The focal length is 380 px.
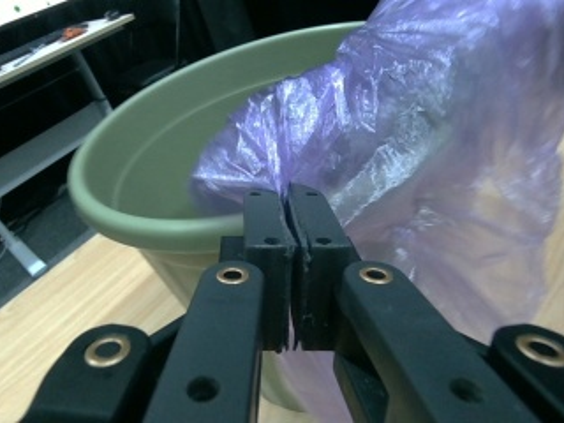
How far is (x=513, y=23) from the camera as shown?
0.445 ft

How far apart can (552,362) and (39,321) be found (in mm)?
462

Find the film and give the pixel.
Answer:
(441, 159)

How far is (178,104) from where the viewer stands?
0.928ft

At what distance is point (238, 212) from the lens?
4.60 inches

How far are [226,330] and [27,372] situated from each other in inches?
15.48

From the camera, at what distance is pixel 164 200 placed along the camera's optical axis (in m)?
0.27

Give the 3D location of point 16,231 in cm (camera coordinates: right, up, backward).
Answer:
(-132.0, -10.1, -178.9)

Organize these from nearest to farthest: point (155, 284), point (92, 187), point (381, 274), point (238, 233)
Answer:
point (381, 274) → point (238, 233) → point (92, 187) → point (155, 284)

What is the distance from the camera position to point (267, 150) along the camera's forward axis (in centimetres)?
12.3

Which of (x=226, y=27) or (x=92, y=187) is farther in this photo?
(x=226, y=27)

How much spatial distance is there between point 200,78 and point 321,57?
0.303 feet

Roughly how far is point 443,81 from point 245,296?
0.338ft

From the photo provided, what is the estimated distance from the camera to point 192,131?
29.6cm

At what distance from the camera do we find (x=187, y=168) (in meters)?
0.30

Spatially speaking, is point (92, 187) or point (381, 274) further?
point (92, 187)

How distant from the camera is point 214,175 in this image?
12.2 cm

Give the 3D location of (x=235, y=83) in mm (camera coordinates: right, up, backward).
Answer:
(-37, 101, -301)
